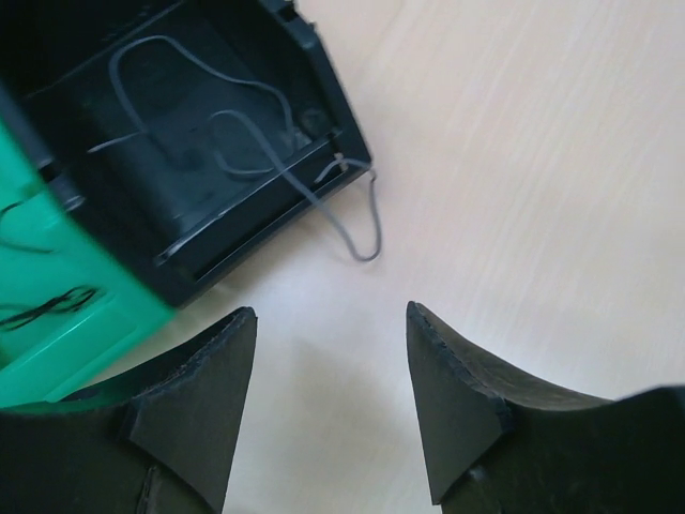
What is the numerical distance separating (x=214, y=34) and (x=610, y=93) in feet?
0.80

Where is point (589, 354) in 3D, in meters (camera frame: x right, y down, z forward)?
(0.127, 0.049, 0.218)

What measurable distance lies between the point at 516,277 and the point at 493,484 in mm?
178

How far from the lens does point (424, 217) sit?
0.23m

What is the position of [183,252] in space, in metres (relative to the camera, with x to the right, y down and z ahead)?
(-0.071, -0.003, 0.186)

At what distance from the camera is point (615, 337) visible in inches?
8.64

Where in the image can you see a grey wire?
[378, 220]

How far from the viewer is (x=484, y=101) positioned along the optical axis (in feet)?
0.82

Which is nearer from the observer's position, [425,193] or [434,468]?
[434,468]

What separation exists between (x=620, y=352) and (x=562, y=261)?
5.5cm

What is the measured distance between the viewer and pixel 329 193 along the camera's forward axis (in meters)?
0.21

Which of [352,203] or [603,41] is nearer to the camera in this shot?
[352,203]

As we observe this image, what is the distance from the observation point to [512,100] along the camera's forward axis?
9.86 inches

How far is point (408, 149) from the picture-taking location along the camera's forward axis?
0.800 ft

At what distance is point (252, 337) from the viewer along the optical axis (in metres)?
0.14

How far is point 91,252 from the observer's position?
16.5cm

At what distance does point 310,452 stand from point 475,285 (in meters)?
0.12

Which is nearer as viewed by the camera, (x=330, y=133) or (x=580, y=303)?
(x=330, y=133)
